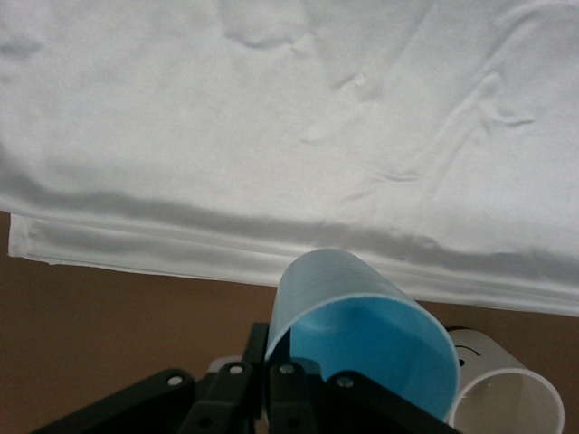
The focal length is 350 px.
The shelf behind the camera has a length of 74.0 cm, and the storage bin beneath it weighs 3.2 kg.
Estimate the camera's range to the point at (408, 369). Report lengths in cm. Reply in plain English.
=> Around 16.2 centimetres.
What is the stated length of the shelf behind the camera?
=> The stated length of the shelf is 74.0 cm.
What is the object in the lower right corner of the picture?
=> It is a white cup with simple black markings drawn on its side.
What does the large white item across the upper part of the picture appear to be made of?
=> Soft woven or knitted fabric.
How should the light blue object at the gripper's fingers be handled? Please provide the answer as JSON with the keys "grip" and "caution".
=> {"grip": "Hold the wall near the rim with gentle, even pressure.", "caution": "Avoid squeezing hard or knocking the neighbouring object."}
